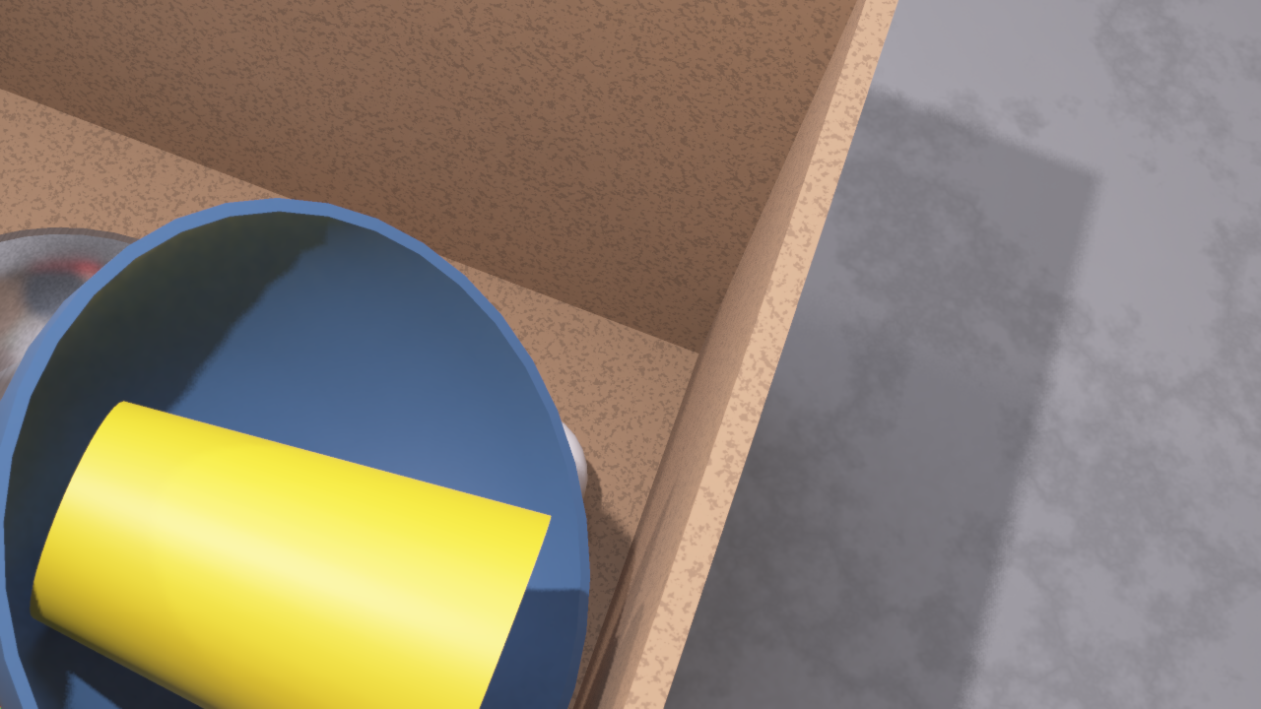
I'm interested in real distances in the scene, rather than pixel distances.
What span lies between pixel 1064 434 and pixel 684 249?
0.493 ft

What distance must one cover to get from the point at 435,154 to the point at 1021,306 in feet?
0.692

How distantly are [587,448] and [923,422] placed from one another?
0.112m

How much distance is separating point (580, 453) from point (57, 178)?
0.626 ft

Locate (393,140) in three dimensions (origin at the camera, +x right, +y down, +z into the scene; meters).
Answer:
(-0.071, -0.064, 0.699)

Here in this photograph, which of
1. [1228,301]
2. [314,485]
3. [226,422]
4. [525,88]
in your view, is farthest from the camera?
[1228,301]

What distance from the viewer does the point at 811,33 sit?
602mm

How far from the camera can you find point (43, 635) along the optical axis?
51.3cm

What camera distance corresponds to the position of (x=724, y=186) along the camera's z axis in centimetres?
66.7

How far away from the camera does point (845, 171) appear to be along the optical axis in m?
0.794

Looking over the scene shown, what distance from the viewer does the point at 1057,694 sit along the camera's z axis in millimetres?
713

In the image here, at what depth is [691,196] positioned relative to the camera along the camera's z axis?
676mm

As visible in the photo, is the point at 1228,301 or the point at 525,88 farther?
the point at 1228,301

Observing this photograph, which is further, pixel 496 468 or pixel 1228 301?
pixel 1228 301

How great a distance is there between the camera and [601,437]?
0.722 m

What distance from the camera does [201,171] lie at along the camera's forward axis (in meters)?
0.741

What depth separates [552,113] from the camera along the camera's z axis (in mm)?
664

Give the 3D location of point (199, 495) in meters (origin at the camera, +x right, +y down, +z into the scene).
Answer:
(-0.089, 0.029, 0.480)

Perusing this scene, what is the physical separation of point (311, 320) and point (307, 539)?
9.0cm

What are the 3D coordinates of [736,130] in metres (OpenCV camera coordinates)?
(0.029, -0.062, 0.644)

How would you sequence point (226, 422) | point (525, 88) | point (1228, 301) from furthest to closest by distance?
point (1228, 301) → point (525, 88) → point (226, 422)

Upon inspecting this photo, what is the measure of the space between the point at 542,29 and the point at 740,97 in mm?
57
